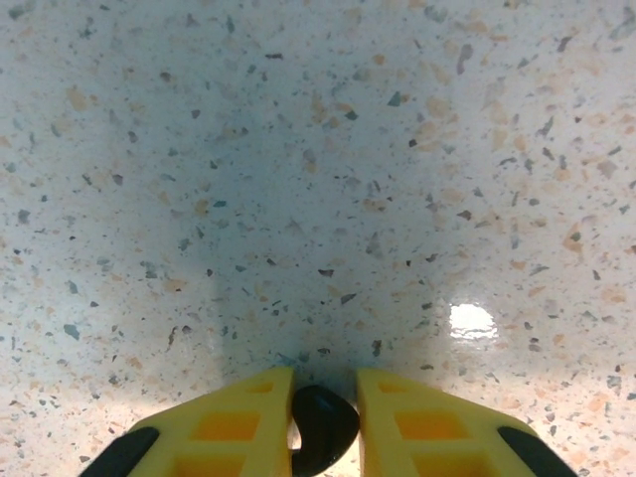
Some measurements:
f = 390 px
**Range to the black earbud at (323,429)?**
8.5 centimeters.

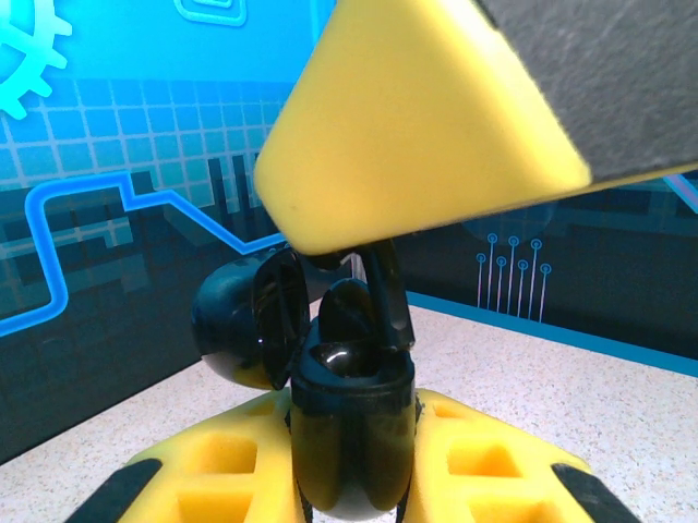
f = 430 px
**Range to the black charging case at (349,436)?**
5.8 centimeters.

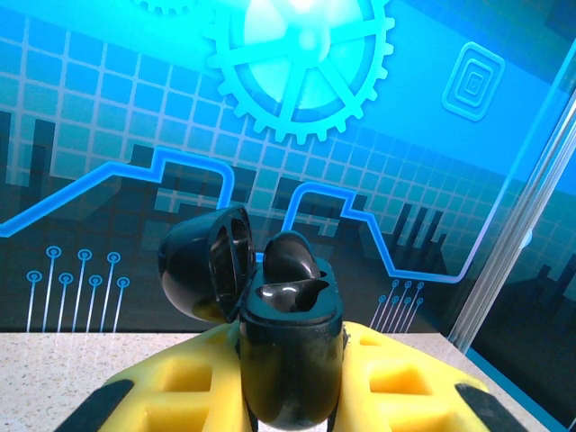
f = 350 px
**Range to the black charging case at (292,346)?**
6.2 centimeters.

